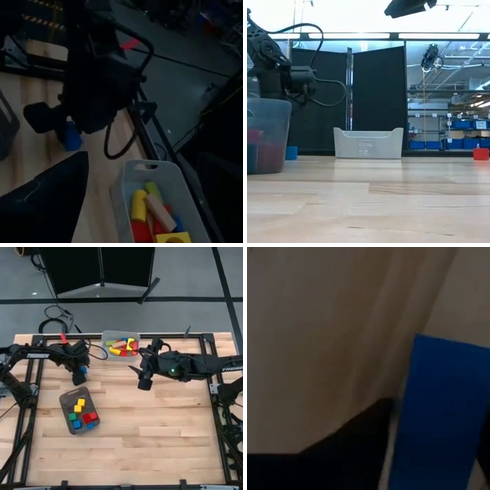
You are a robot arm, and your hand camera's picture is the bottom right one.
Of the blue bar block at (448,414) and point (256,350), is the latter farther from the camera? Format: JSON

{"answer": true}

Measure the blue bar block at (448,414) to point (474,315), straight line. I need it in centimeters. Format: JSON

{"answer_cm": 4}

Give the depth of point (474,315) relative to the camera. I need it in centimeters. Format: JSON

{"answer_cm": 9}

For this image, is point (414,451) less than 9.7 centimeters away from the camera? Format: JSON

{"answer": true}

